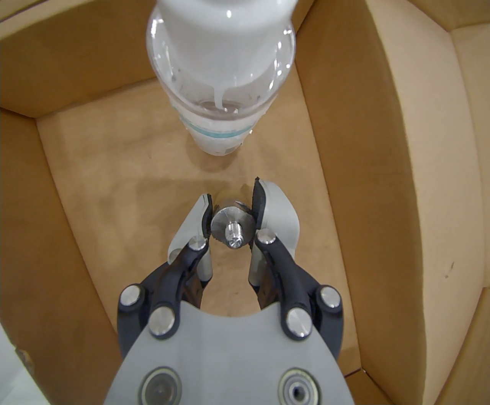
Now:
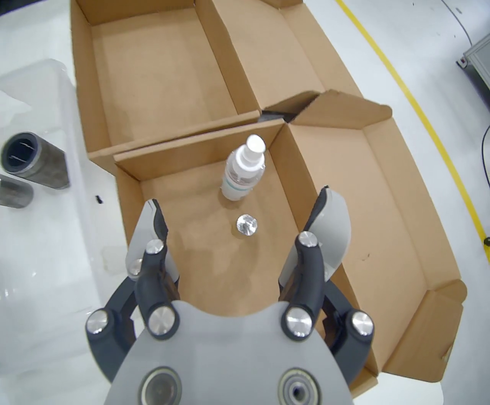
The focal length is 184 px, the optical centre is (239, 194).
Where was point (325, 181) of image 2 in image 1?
[420, 121]
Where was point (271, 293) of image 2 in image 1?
hidden
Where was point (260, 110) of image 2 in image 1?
out of view
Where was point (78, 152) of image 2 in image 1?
out of view
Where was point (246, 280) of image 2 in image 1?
[238, 290]
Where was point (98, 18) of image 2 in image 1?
out of view
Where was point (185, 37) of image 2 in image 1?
out of view
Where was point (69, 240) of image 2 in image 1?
out of view
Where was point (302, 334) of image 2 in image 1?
on the gripper
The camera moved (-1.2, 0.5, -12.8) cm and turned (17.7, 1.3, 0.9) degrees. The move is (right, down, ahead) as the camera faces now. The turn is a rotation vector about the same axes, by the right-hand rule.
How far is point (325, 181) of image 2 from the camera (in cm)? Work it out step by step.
Same point in image 1: (420, 121)
Lens distortion: too large to triangulate
Depth by eye ≈ 23.2 cm
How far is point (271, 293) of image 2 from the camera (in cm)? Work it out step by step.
Same point in image 1: hidden, so can't triangulate
Depth by eye ≈ 24.8 cm
